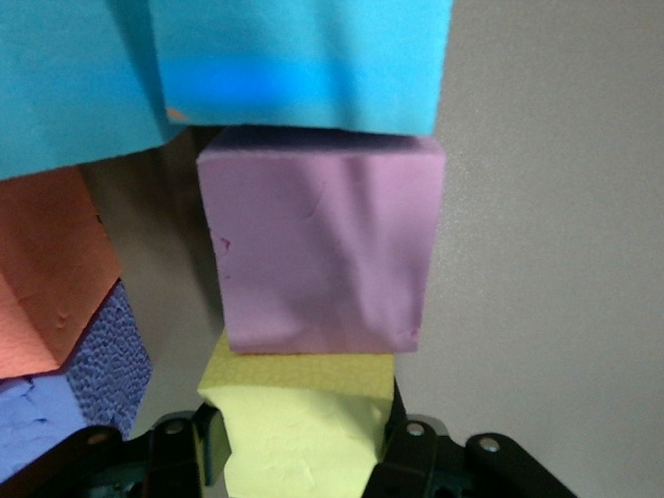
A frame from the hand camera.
Of the two, point <395, 86> and the orange block @ <46, 275>, which one is farther back?
Answer:
The orange block @ <46, 275>
At what distance from the camera does point <624, 291> appear, in cm? No need to be exact.
Answer:
18 centimeters
How far is point <244, 390> from me, looking through this camera, in cm? No need to be exact.
Answer:
12 centimeters
What depth does the camera see point <268, 143> at, in cm? No need to be exact.
Answer:
10 centimeters
Tell me if point <627, 377> is nearer to the camera than 50 centimeters.
Answer:
Yes
What depth would a depth sensor at the camera report for point <51, 132>, in cm? No need to be exact.
Answer:
9 centimeters
